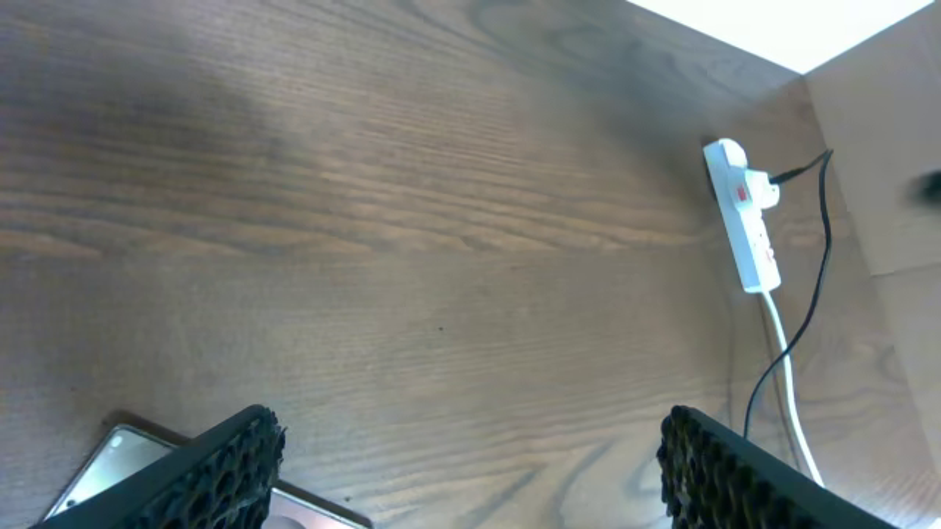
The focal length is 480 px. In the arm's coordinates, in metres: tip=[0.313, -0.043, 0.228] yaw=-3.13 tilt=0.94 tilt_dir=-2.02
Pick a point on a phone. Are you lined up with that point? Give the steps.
Phone: pixel (128, 448)
Spot straight below the gripper: (264, 434)
Error right in the image ≈ -0.066 m
Error up in the image ≈ -0.008 m
Image right, in the arm's axes = (cos(yaw), sin(yaw)) = (cos(-3.13), sin(-3.13)) = (-1.000, -0.012)
Image up, in the arm's axes = (-sin(yaw), cos(yaw)) = (0.012, -1.000)
Move = error right × image right + error up × image up = -0.066 × (-1.000, -0.012) + (-0.008) × (0.012, -1.000) = (0.066, 0.009) m
Goal = tip + move = (0.313, -0.043) + (0.066, 0.009) = (0.379, -0.034) m
Distance to move = √(0.066² + 0.009²) = 0.067 m
Lined up (within 0.02 m)? 0.067 ≥ 0.02, so no
